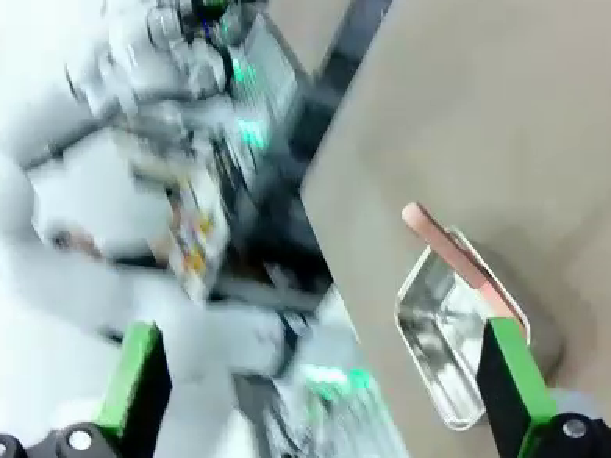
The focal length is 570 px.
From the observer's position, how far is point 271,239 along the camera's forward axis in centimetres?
225.6

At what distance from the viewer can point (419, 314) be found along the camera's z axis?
0.599m

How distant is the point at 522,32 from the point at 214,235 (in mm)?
1767

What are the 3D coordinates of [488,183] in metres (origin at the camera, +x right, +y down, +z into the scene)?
(0.199, -0.048, 0.596)

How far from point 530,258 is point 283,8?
222.1 centimetres

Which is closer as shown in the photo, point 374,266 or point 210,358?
point 374,266

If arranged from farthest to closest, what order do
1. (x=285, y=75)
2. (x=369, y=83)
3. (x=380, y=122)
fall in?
(x=285, y=75), (x=369, y=83), (x=380, y=122)

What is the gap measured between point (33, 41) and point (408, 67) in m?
4.418

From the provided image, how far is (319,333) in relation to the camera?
1.032 m

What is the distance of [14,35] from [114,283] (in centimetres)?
426.5

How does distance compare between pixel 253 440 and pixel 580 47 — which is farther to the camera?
pixel 253 440

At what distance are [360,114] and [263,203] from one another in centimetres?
125.5

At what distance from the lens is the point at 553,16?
1.804ft

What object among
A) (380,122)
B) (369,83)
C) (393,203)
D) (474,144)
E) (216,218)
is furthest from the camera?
(216,218)

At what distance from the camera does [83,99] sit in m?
0.956

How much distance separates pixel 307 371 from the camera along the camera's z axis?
0.997 m

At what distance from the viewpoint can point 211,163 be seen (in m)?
2.594

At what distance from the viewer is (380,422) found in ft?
2.989

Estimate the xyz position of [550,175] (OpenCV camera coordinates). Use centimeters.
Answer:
(23.8, -4.9, 51.4)

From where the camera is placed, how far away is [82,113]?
95.7 centimetres

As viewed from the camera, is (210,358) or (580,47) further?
(210,358)

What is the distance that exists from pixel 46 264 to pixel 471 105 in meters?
0.678

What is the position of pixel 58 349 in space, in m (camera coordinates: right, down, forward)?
(-1.449, 0.722, 3.077)
